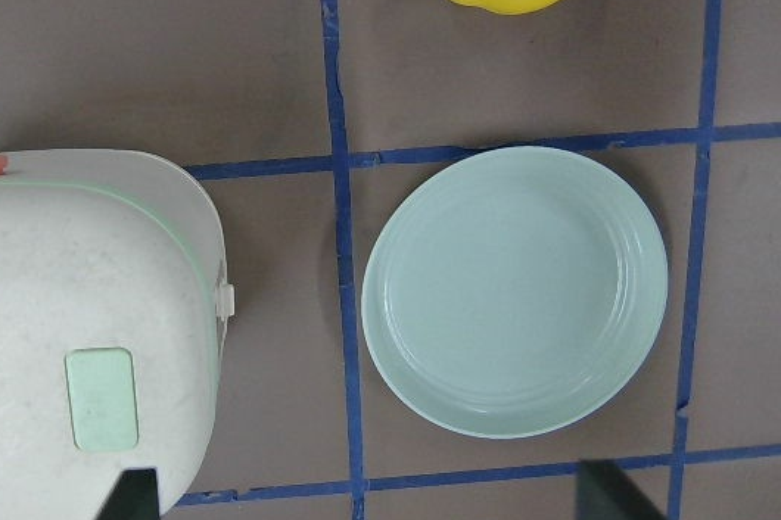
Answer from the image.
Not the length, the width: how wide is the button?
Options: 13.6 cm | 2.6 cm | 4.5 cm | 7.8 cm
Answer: 2.6 cm
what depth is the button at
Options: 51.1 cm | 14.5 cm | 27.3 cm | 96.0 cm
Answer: 27.3 cm
